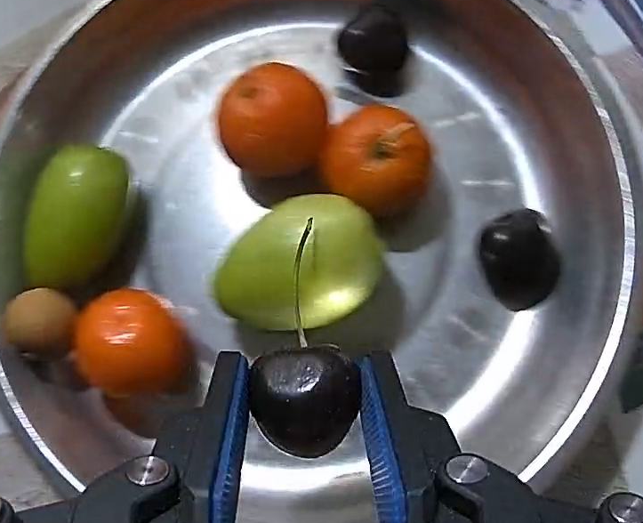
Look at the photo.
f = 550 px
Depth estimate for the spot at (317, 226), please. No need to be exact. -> 16 cm or so.
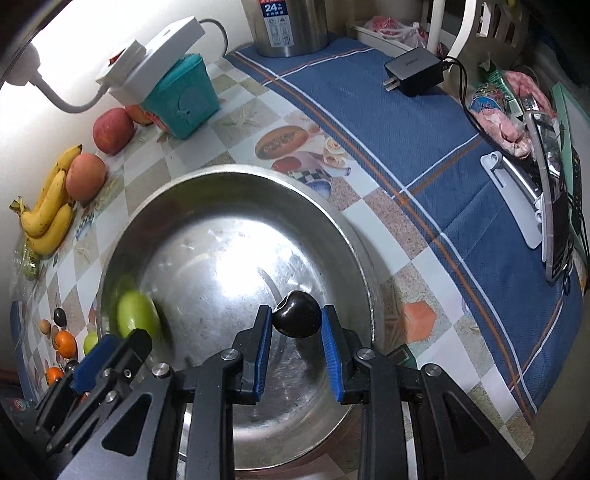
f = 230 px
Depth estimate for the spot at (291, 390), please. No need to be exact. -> 14 cm or so.
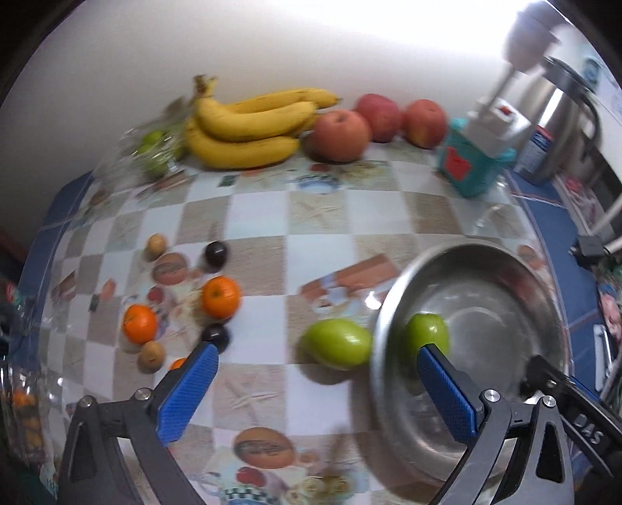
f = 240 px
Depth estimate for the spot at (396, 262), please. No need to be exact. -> 23 cm or so.
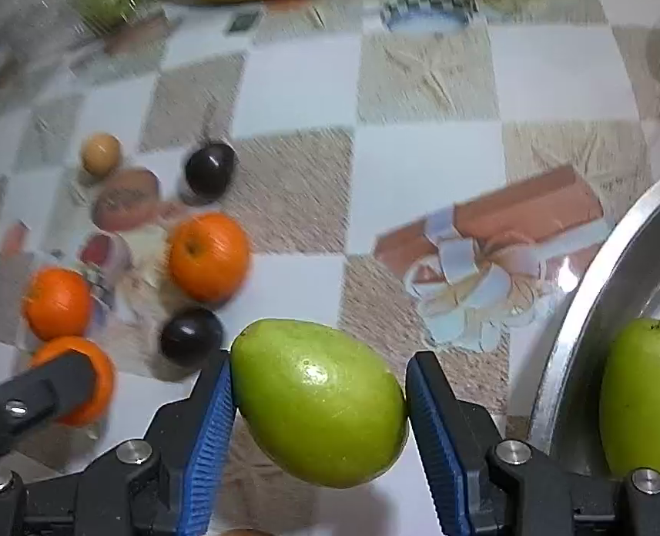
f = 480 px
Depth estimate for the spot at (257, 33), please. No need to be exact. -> 26 cm or so.
